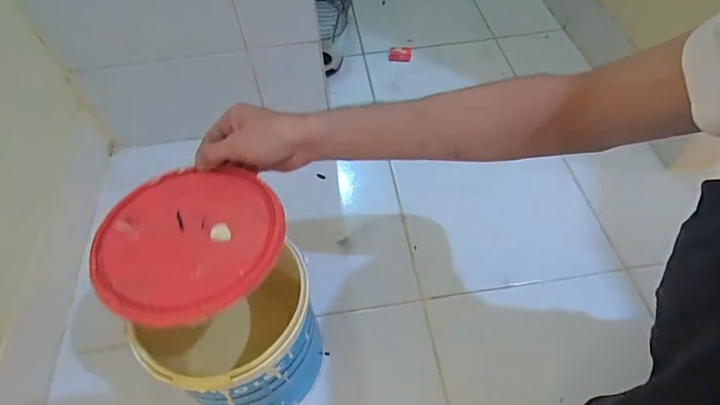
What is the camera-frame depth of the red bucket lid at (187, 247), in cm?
42.3
